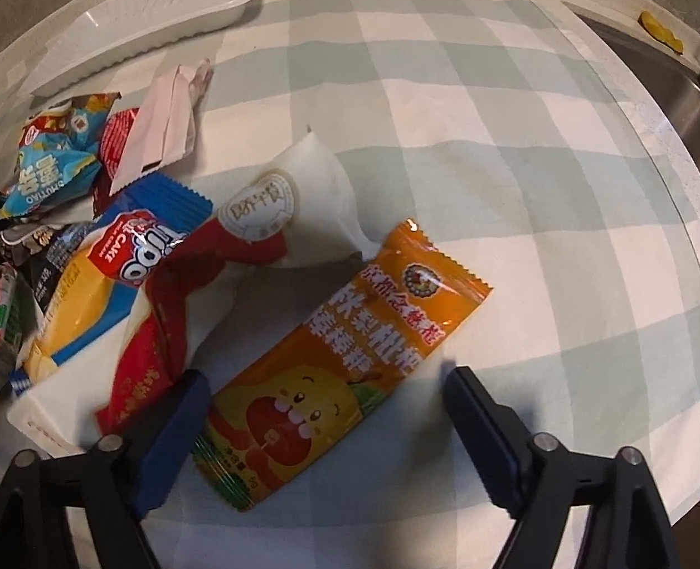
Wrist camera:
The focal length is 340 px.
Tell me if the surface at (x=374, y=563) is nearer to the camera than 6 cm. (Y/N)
N
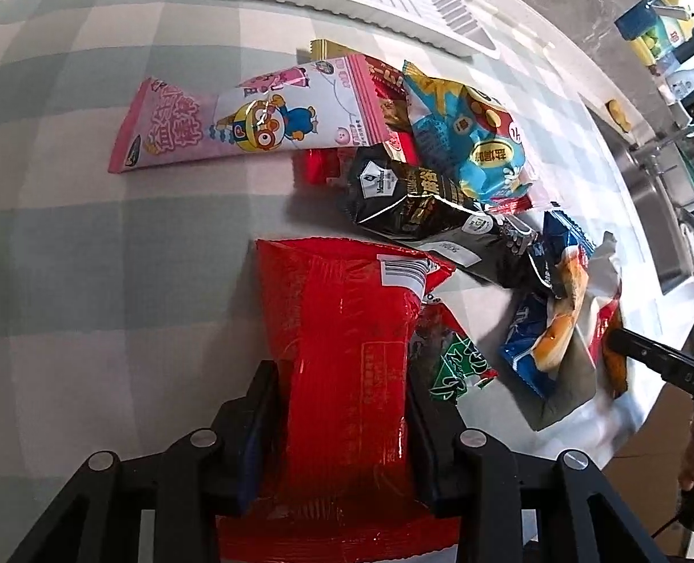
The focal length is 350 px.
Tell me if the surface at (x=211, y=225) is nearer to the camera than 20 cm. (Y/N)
Y
